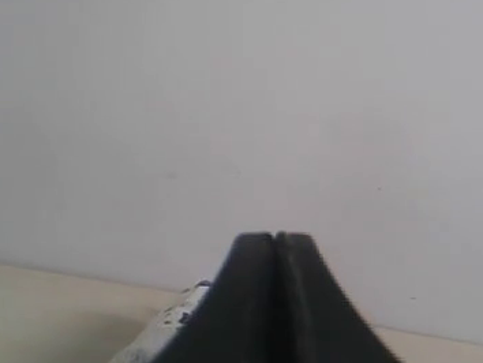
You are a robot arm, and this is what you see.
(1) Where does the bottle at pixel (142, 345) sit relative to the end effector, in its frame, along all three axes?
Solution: 10.1cm left, 28.0cm down, 31.4cm forward
